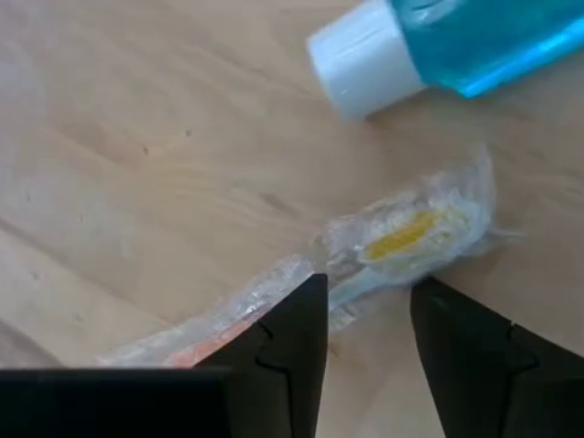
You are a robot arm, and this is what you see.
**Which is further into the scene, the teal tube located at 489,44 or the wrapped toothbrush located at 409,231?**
wrapped toothbrush

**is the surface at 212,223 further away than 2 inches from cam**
Yes.

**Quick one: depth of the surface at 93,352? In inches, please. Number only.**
6.4

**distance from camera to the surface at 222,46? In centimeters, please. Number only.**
11.7

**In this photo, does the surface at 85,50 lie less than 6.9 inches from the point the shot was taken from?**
Yes.

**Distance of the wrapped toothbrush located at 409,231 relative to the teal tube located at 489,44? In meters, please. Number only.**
0.046

